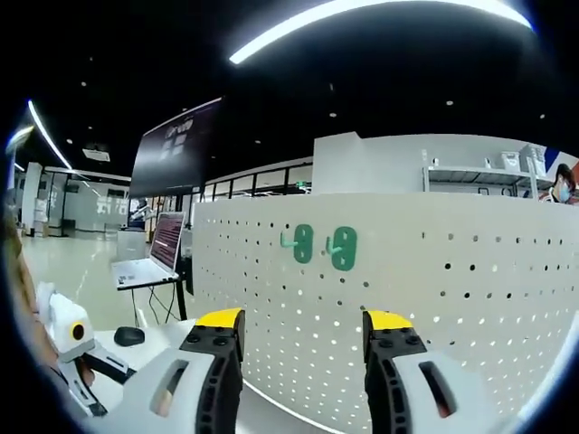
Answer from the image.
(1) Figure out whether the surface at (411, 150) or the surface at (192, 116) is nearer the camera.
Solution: surface at (192, 116)
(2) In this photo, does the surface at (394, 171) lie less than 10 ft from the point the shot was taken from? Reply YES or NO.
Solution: YES
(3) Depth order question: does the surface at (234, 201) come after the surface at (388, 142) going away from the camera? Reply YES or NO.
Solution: NO
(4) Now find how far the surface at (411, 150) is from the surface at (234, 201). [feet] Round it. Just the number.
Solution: 9
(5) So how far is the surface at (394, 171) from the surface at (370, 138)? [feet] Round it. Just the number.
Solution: 2
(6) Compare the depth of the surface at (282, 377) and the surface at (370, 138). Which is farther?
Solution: surface at (370, 138)
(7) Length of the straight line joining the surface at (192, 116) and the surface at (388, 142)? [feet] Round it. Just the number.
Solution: 9
